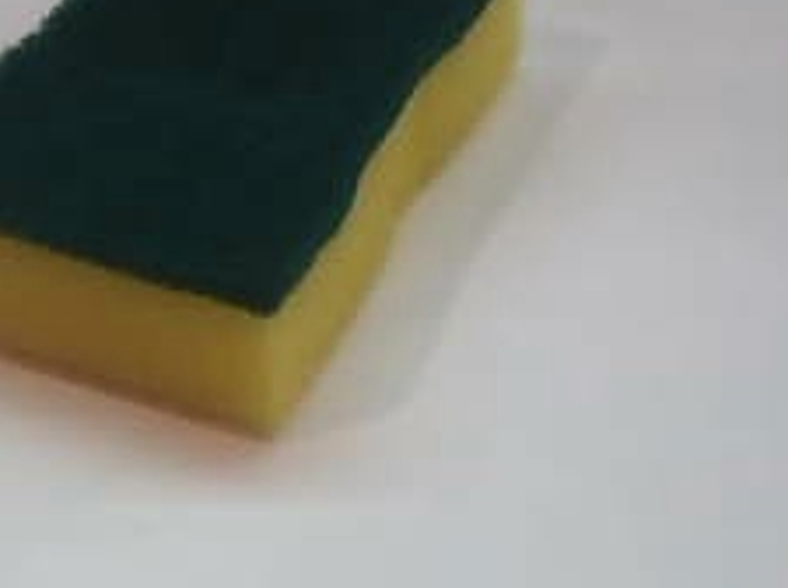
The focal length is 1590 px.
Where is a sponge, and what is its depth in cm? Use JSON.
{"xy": [152, 208], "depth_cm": 23.5}
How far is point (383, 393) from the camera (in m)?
0.241
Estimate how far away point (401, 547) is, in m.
0.220
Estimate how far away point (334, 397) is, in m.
0.241
